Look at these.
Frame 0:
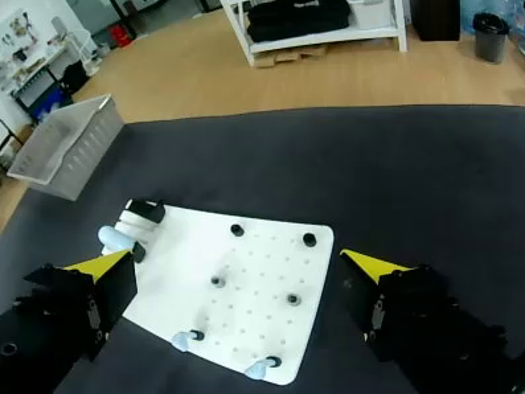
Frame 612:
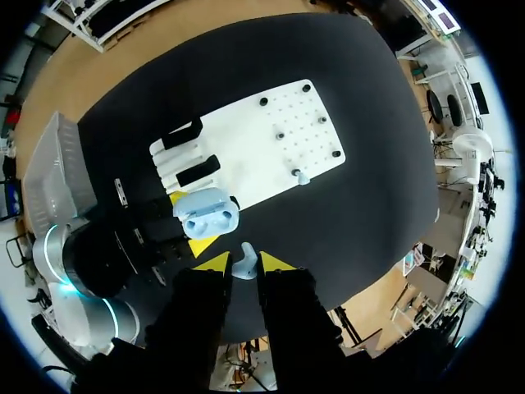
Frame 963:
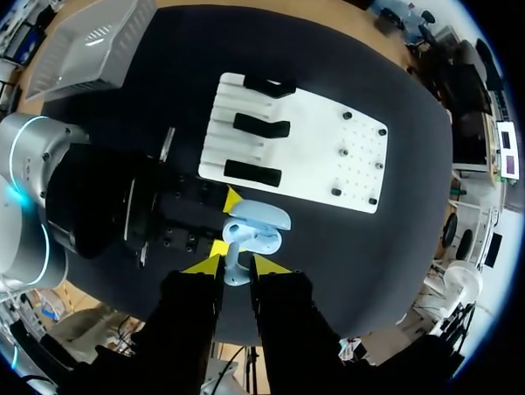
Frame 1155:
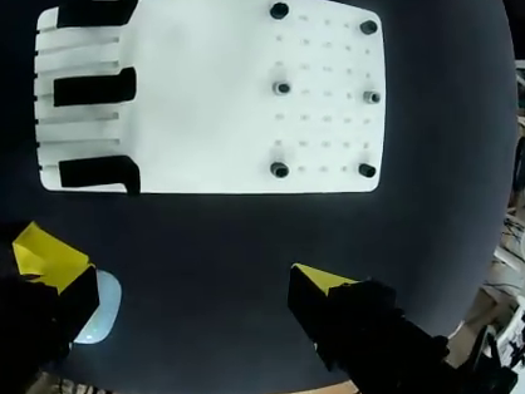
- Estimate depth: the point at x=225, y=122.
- 7 inches.
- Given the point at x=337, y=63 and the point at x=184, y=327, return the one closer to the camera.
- The point at x=337, y=63.
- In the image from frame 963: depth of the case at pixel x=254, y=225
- 6 inches.
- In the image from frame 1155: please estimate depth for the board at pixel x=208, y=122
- 7 inches.
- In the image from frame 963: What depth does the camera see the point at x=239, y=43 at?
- 9 inches.
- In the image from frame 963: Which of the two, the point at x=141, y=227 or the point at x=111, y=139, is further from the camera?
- The point at x=111, y=139.
